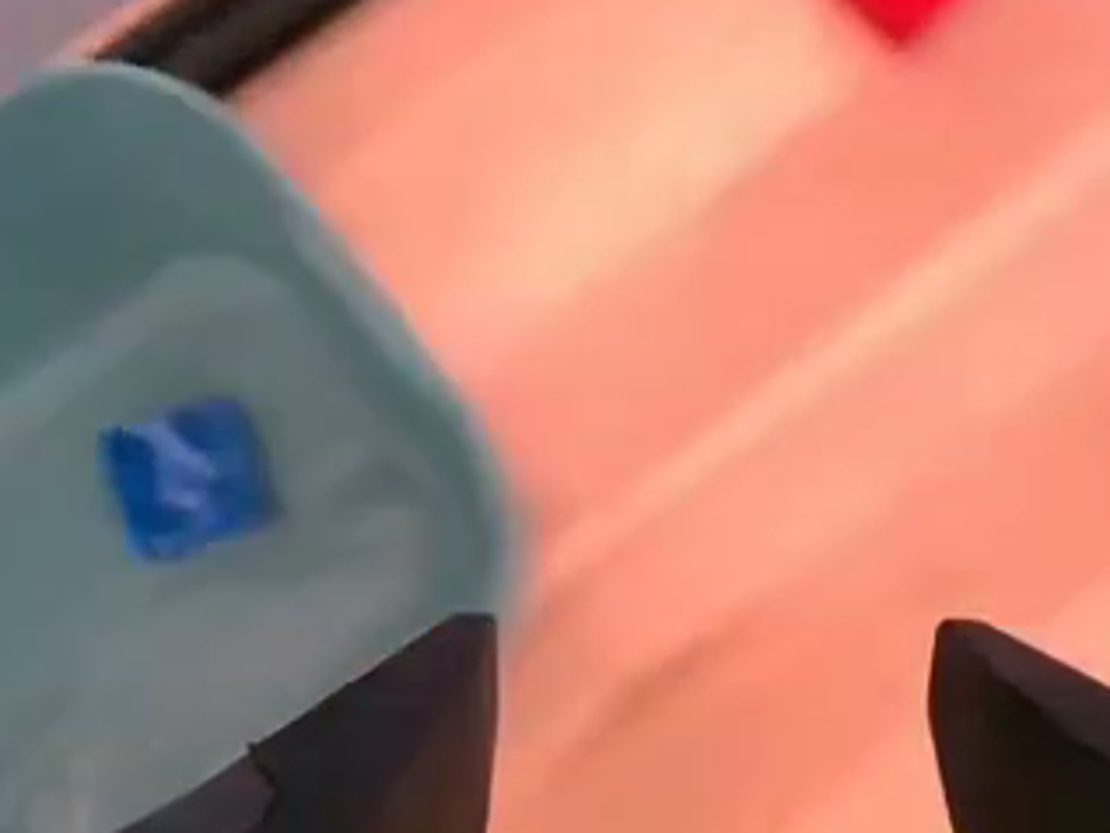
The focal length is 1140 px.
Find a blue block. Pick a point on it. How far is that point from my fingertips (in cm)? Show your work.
Where the fingertips would meet: at (714, 682), depth ≈ 11.0 cm
Blue block: at (190, 474), depth ≈ 26.9 cm
Ahead = object depth − fingertip depth = 26.9 − 11.0 = 15.9 cm
Right of the fingertips ≈ -11.0 cm
Down from the fingertips ≈ -2.1 cm
Total distance = √(ahead² + right² + down²) = √(15.9² + (-11.0)² + (-2.1)²) = 19.4 cm
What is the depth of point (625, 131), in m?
0.30
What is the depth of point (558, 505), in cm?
29.2
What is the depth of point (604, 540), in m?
0.29
